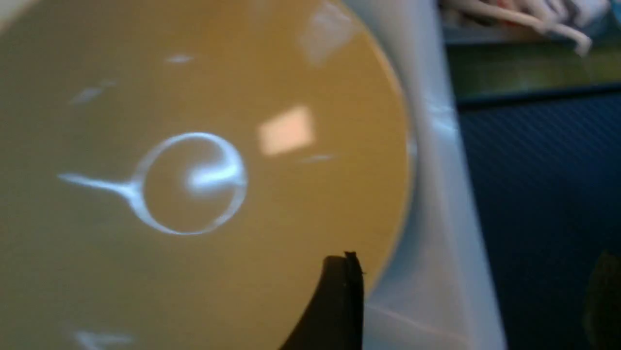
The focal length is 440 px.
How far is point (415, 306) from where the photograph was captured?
28.7 centimetres

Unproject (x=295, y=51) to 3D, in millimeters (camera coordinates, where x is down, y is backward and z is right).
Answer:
(-81, -277, -11)

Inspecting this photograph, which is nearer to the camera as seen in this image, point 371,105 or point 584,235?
point 371,105

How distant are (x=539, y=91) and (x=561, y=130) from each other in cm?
4.7

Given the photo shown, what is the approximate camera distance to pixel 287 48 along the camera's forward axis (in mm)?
277

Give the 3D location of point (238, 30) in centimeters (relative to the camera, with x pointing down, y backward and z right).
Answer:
(-9.4, -27.6, -4.7)

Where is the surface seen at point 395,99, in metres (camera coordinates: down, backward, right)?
(-0.048, -0.258, 0.049)

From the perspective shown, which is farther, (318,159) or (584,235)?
(584,235)

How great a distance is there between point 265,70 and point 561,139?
0.337 meters

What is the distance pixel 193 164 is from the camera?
288 millimetres

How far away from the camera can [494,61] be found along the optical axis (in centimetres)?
45.7

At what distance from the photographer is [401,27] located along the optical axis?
0.929 ft

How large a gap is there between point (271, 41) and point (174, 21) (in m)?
0.059

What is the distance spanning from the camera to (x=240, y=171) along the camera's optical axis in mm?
291

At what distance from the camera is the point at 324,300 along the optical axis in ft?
0.306

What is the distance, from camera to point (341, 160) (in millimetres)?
271

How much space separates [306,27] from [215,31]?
2.24 inches

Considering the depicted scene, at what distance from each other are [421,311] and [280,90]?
16.9 centimetres

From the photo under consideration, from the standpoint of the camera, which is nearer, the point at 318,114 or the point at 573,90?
the point at 318,114

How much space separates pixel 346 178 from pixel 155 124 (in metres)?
0.127

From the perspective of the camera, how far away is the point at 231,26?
0.275m
